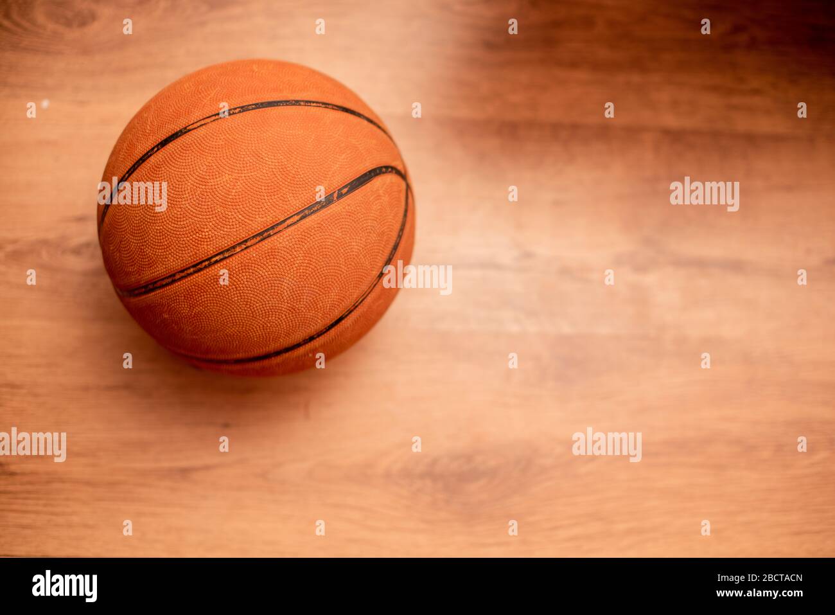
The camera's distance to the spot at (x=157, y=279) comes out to 582 millimetres.
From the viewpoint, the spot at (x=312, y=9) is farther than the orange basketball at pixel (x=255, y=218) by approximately 251 millimetres.
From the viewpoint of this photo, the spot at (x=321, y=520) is 761 millimetres away.
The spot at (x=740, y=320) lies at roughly 822 millimetres from the camera.
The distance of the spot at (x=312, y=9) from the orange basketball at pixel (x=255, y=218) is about 354 millimetres.
